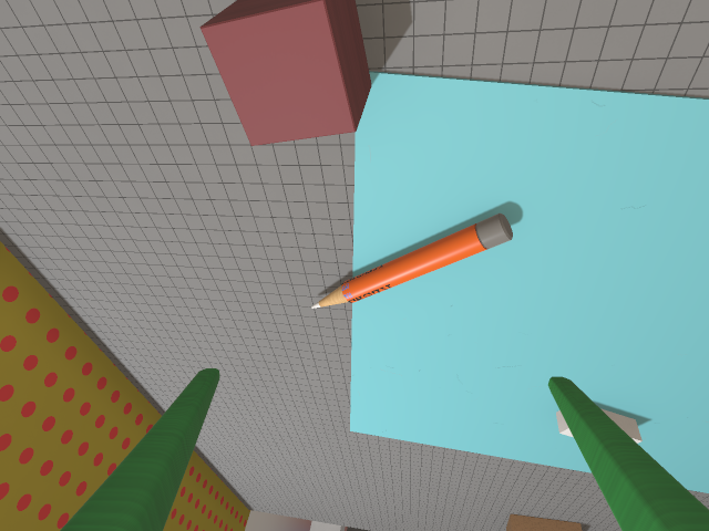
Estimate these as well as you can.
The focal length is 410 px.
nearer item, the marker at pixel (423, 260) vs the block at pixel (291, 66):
The block.
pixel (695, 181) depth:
18.1 centimetres.
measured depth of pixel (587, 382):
30.0 centimetres.
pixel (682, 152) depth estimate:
17.3 centimetres.
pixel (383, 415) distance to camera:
39.3 centimetres.
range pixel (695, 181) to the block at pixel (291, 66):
17.8 centimetres.
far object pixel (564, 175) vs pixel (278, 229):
Pixel (278, 229).
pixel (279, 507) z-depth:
71.3 centimetres.
